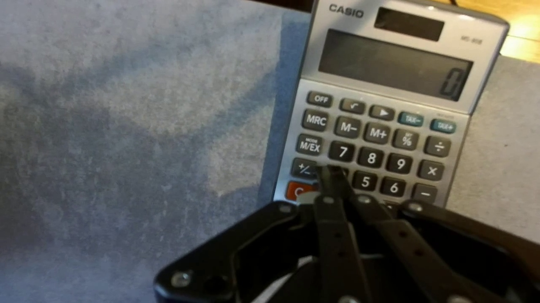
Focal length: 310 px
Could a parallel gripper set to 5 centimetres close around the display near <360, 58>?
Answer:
yep
